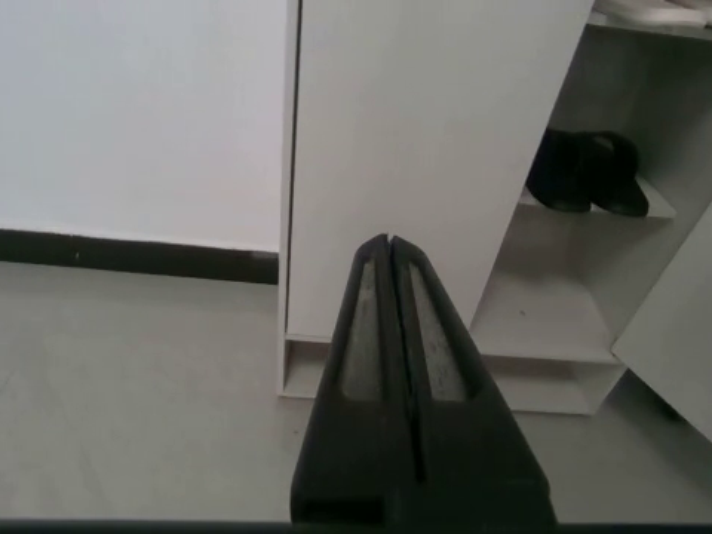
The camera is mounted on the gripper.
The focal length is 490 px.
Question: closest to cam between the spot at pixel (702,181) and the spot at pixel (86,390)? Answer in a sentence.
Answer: Weighing the spot at pixel (702,181) against the spot at pixel (86,390) for camera distance, the nearer is the spot at pixel (702,181).

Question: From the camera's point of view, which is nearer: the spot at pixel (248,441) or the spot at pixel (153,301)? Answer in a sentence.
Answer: Measured from the camera, the closer of the spot at pixel (248,441) and the spot at pixel (153,301) is the spot at pixel (248,441).

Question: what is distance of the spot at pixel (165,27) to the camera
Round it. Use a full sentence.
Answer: The distance between the camera and the spot at pixel (165,27) comes out to 0.61 metres.

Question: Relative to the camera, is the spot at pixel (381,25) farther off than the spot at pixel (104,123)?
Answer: Nope

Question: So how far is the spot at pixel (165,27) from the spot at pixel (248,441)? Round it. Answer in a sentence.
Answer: A straight line from the spot at pixel (165,27) to the spot at pixel (248,441) would be 0.55 metres long.

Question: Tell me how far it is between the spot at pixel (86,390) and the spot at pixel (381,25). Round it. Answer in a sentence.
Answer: The vector from the spot at pixel (86,390) to the spot at pixel (381,25) has a length of 0.61 metres.

